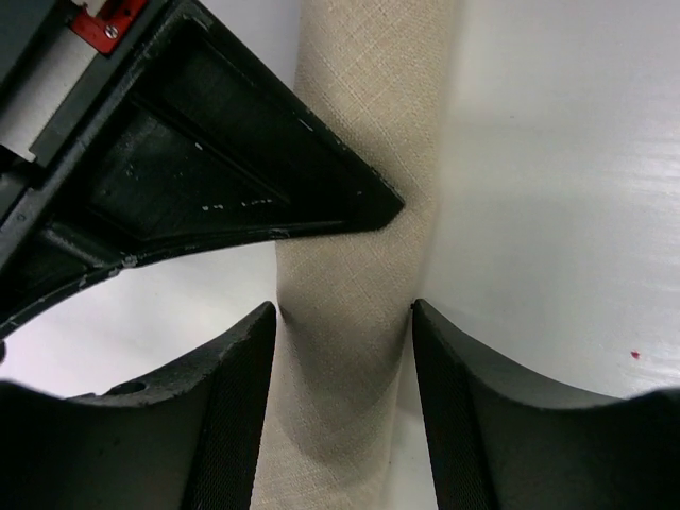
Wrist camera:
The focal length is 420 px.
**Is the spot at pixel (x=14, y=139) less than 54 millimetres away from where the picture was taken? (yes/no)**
No

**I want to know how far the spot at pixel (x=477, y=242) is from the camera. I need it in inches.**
5.5 inches

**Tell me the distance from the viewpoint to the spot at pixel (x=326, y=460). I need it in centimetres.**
15.5 centimetres

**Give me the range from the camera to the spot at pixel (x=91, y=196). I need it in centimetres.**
9.9 centimetres

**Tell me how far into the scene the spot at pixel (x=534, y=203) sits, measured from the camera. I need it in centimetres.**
13.0 centimetres

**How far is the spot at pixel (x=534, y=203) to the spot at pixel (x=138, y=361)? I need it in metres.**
0.241 metres

